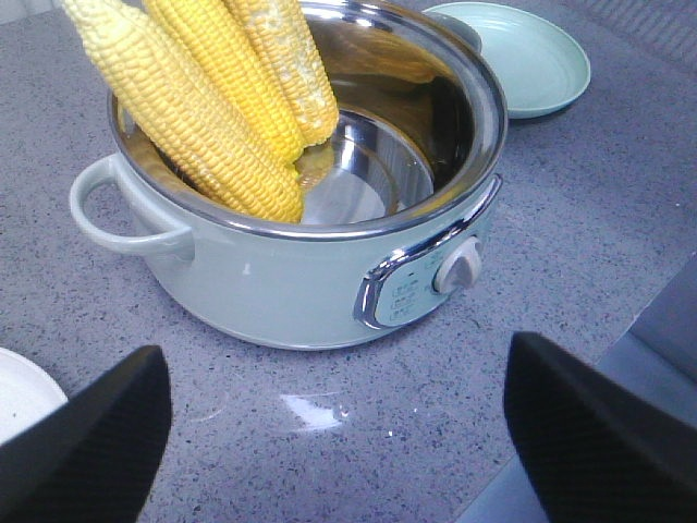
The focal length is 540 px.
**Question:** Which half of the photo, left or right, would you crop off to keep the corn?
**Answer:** Right

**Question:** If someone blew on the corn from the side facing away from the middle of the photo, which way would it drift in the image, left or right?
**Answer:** Right

